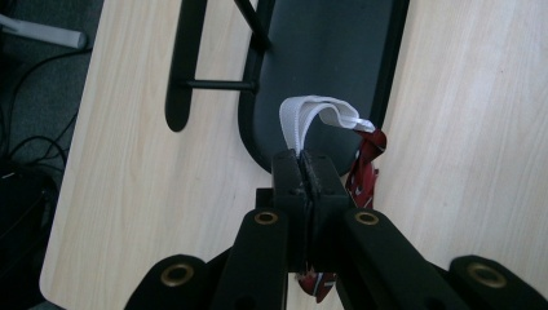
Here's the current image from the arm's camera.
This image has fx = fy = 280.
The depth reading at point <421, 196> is 29 centimetres.
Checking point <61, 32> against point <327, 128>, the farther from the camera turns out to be point <61, 32>.
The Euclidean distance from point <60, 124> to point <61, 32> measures 40 centimetres.
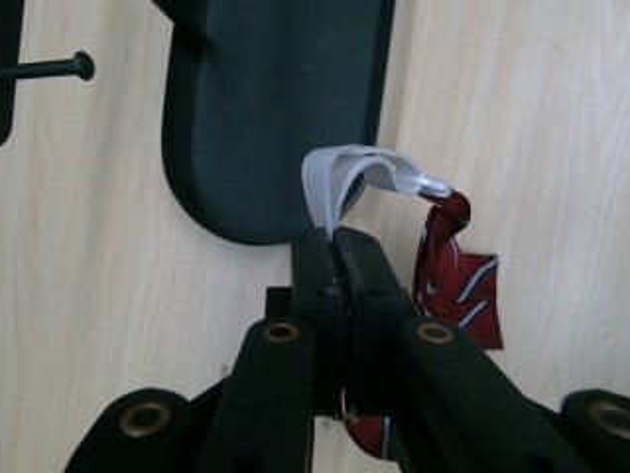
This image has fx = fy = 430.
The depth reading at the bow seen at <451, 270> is 27 centimetres.
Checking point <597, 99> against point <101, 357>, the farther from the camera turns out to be point <101, 357>.
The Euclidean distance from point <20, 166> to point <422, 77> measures 34 centimetres.
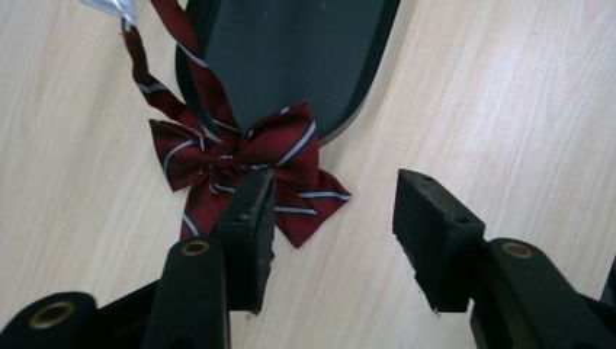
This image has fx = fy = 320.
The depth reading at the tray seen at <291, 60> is 26 centimetres.
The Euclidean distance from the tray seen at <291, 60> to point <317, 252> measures 16 centimetres.
